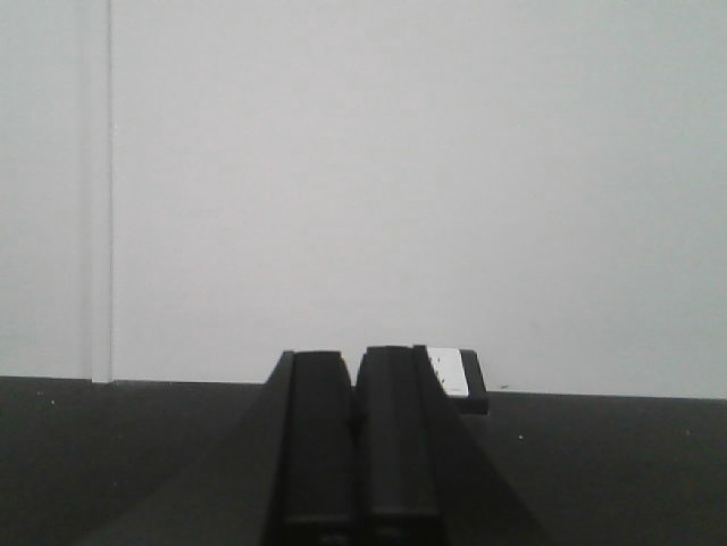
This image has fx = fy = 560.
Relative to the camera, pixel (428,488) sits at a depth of 7.6 centimetres.
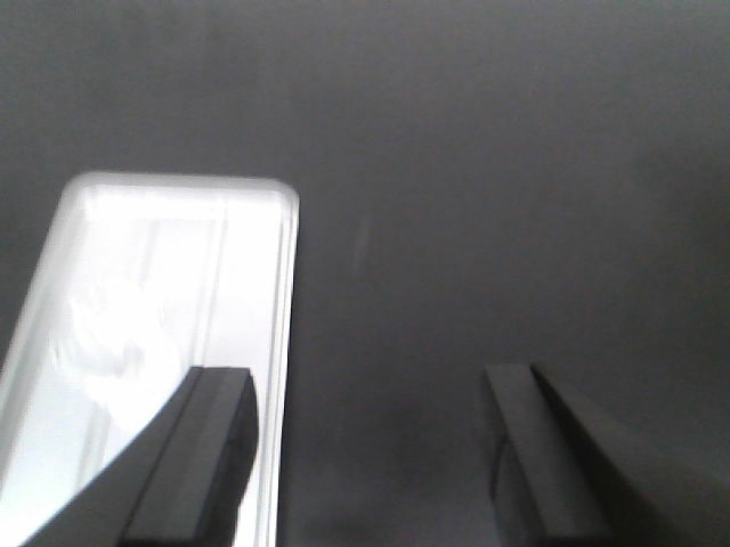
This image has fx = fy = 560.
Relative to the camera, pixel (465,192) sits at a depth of 39.7 centimetres.
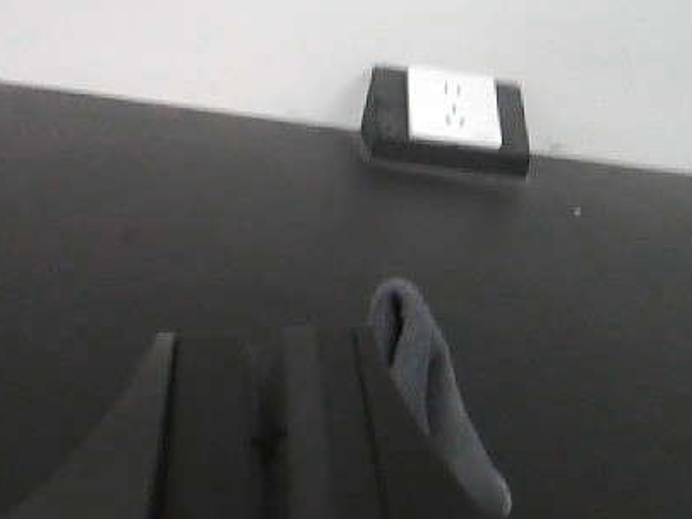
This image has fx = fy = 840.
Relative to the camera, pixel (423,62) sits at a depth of 82.3 centimetres.
